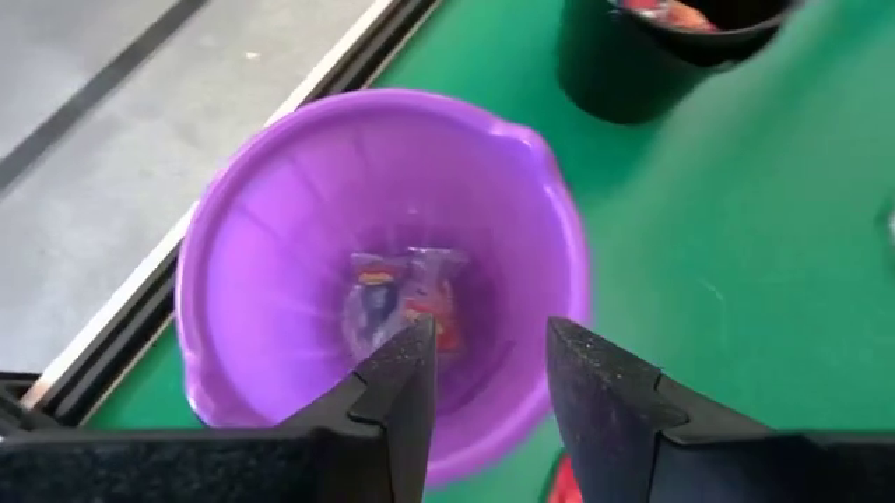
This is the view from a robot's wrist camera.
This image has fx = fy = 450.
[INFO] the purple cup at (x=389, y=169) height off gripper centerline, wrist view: Up 0.6 inches.
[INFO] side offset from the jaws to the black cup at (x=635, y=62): Right 4.0 inches.
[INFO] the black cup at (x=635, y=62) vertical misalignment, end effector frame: Up 2.9 inches.
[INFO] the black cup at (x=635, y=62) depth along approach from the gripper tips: 8.0 inches.
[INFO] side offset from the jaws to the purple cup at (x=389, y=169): Left 1.7 inches.
